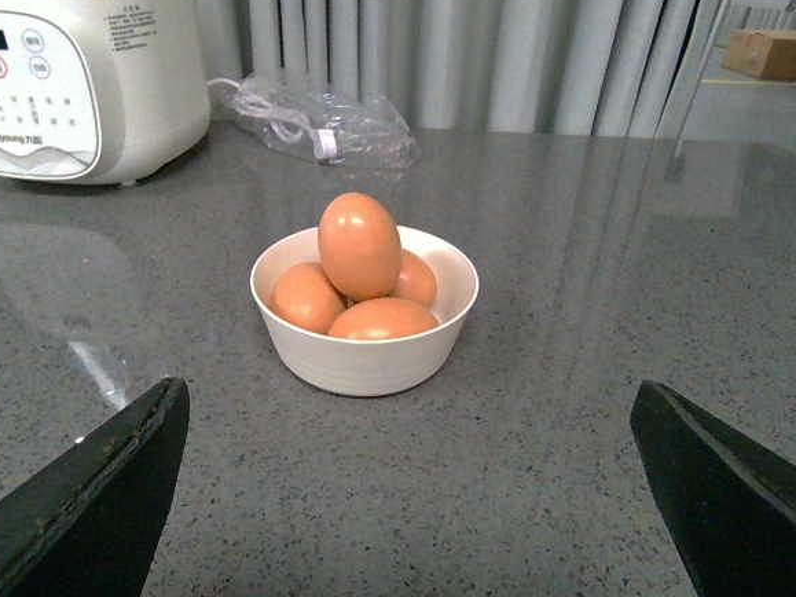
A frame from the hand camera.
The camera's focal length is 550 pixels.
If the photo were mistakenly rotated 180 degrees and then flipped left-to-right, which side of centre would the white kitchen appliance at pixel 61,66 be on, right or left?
Left.
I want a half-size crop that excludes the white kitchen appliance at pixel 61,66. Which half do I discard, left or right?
Left.
